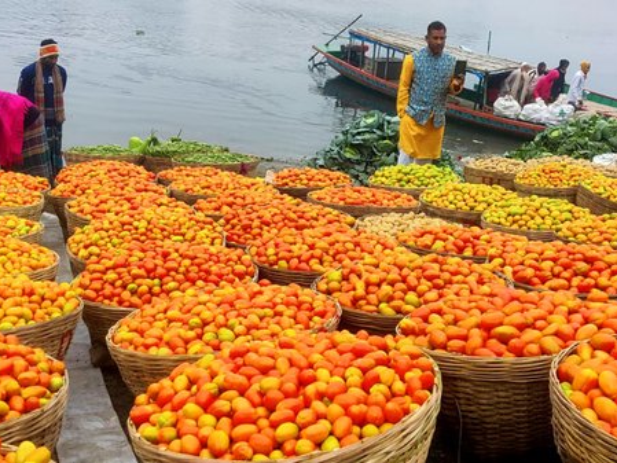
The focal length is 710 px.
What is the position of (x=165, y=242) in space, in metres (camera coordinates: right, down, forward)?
(-0.89, 0.07, 4.48)

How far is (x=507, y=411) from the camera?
2.90 m

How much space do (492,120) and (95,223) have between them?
51.0 feet

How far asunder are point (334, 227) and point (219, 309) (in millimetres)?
1649

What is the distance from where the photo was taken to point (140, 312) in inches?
137

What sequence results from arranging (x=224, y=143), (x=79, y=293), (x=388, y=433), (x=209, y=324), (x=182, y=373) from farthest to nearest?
(x=224, y=143), (x=79, y=293), (x=209, y=324), (x=182, y=373), (x=388, y=433)

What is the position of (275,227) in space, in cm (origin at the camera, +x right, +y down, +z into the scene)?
(-24, -3, 515)

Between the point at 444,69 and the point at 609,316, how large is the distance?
16.4 feet

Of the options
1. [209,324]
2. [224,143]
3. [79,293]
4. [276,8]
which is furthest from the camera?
[276,8]

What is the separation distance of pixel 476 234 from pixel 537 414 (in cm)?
197

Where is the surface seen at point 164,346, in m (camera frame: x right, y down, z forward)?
(-0.62, 0.49, 3.07)

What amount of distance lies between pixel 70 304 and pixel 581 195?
4957 mm

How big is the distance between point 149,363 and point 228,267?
1.19 m

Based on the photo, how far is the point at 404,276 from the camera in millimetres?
3705

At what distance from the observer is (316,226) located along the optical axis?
5177 millimetres

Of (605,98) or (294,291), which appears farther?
(605,98)

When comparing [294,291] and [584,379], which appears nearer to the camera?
[584,379]

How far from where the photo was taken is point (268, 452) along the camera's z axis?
2204 millimetres

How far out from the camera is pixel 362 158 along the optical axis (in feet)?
32.8

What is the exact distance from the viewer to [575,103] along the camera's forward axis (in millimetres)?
18662

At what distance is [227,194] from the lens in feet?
20.1

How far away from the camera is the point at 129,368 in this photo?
10.3ft

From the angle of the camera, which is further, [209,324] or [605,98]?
[605,98]
